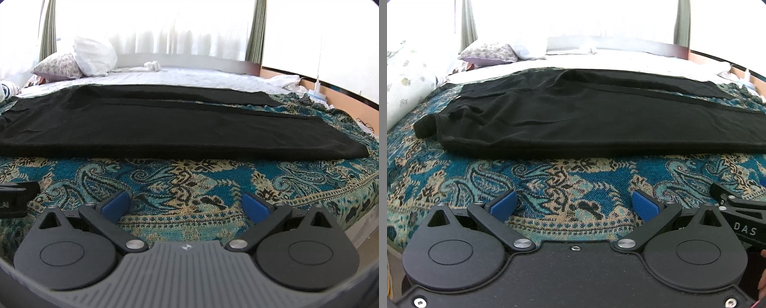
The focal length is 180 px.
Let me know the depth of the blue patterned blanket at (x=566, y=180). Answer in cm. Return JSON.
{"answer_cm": 15.4}
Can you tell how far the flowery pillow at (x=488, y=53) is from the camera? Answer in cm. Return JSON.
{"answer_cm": 91.4}
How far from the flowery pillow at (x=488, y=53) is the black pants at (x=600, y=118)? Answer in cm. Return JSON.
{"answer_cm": 105.8}
